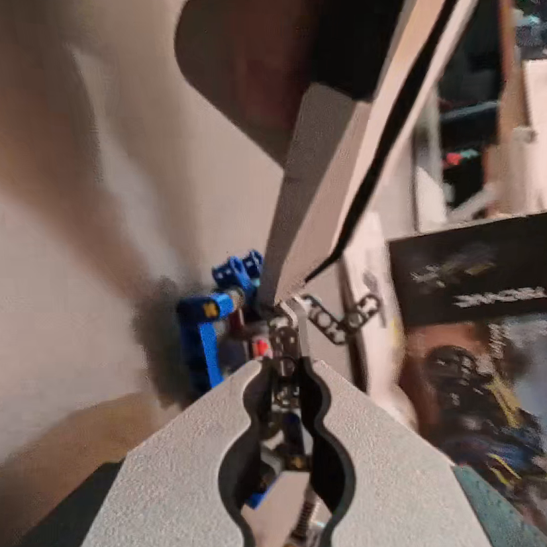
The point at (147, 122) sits 19 centimetres from the camera.
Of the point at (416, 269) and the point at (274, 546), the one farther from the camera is the point at (416, 269).
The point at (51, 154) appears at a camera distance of 15 centimetres.
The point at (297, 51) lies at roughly 14 centimetres from the camera.
